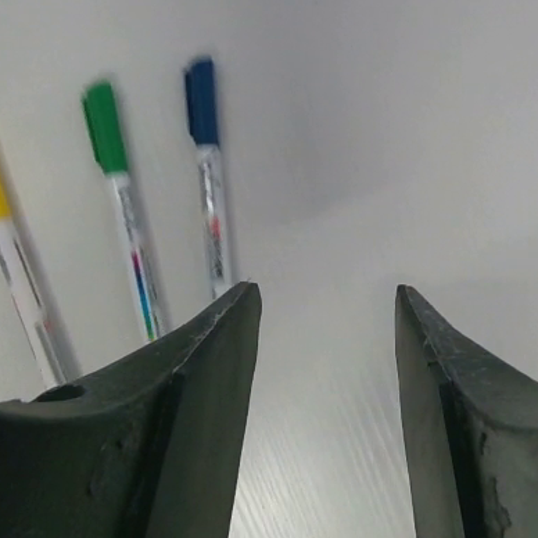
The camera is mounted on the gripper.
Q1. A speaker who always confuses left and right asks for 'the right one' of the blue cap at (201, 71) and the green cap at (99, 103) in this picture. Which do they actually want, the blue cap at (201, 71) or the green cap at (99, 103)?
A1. the green cap

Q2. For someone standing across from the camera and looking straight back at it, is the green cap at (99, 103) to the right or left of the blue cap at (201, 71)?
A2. right

